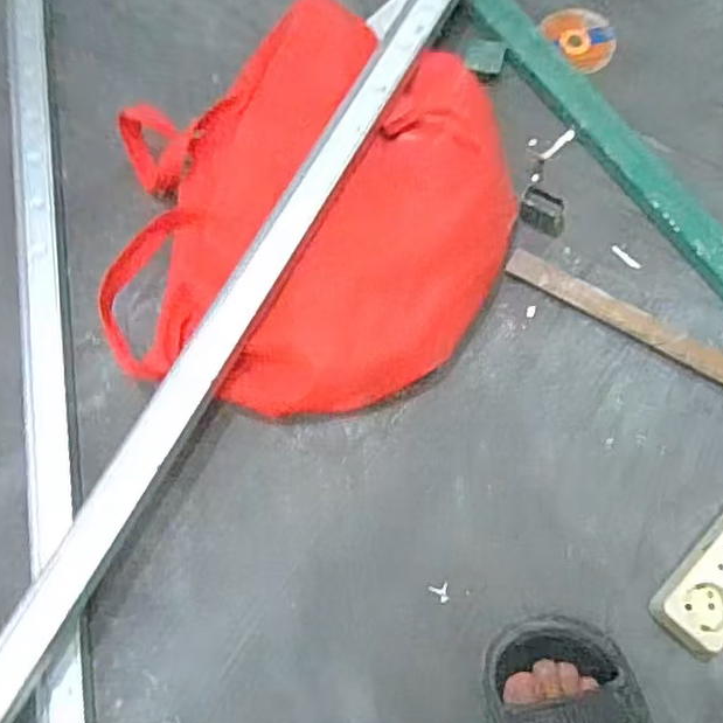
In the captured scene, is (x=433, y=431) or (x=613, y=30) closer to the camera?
(x=433, y=431)

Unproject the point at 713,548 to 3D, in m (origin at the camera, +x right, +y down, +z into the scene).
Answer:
(0.297, 0.158, 0.538)

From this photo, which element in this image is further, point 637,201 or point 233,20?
point 233,20

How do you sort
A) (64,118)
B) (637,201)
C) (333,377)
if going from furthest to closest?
1. (64,118)
2. (637,201)
3. (333,377)

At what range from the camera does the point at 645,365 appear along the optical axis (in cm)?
62.1

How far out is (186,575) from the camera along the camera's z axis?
0.590 meters

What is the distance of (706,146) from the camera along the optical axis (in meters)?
0.707

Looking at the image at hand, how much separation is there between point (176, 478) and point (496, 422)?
296 millimetres

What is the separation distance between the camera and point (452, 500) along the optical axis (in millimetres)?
593

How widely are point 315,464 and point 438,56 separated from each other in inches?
16.53

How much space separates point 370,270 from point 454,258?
71 mm

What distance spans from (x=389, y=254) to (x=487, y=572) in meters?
0.287

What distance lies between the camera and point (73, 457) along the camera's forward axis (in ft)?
2.042

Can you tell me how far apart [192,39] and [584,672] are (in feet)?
2.464

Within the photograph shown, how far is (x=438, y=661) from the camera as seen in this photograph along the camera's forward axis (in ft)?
1.794

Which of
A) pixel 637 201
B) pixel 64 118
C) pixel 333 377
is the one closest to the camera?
pixel 333 377

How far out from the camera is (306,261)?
0.606 m

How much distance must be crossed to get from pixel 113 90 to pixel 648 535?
705mm

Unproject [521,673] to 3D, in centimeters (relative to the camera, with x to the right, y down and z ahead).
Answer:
(12.4, 24.1, 49.1)

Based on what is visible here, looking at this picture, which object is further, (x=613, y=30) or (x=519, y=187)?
(x=613, y=30)

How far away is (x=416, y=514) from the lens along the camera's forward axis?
591mm

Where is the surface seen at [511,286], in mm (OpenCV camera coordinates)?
(145, -68, 656)

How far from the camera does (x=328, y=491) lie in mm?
605
